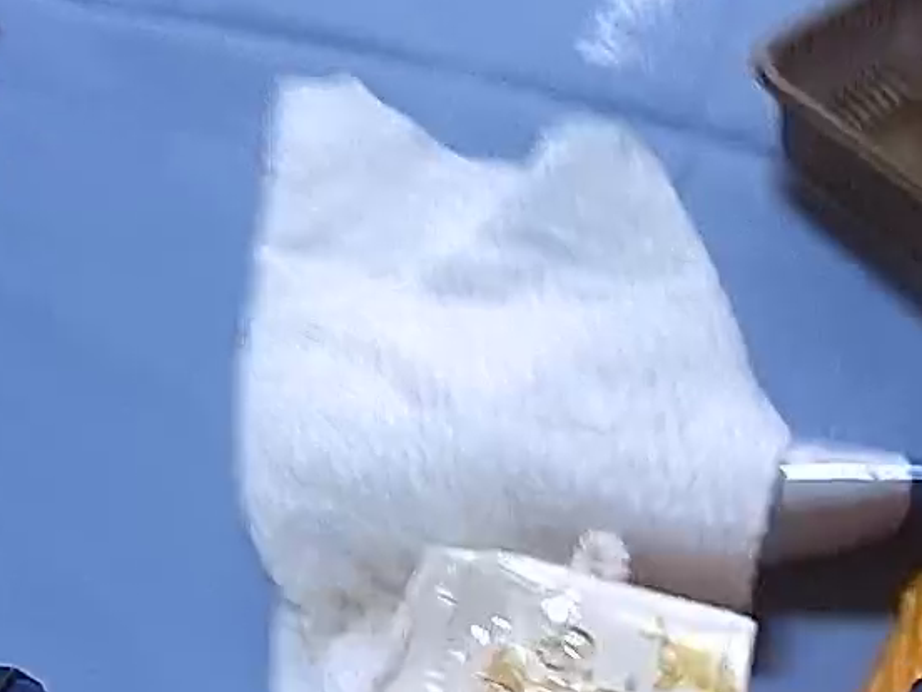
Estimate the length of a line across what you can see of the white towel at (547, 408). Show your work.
Physical size ≈ 9.3 cm
Endpoints: (239, 457), (751, 376)
Size in pixels = √((751 − 239)² + (457 − 376)²) = 518 px
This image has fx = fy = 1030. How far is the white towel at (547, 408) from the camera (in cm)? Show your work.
Depth = focal length × physical size / size in pixels = 1030 × 9.3 / 518 = 18.5 cm
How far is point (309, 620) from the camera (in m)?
0.182
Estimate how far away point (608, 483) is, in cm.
16.3
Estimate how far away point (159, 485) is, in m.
0.212
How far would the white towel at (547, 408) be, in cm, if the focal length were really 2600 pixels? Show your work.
Depth = focal length × physical size / size in pixels = 2600 × 9.3 / 518 = 46.7 cm
